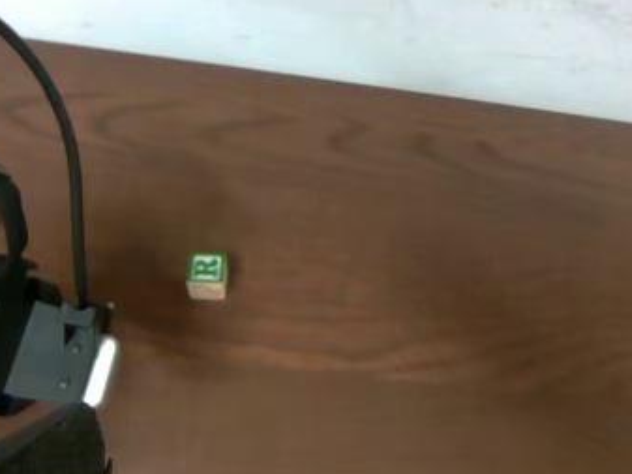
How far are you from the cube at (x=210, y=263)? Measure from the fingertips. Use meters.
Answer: Approximately 0.449 m.
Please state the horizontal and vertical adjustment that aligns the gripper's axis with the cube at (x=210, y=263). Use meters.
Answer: 0.155 m to the left and 0.173 m down.
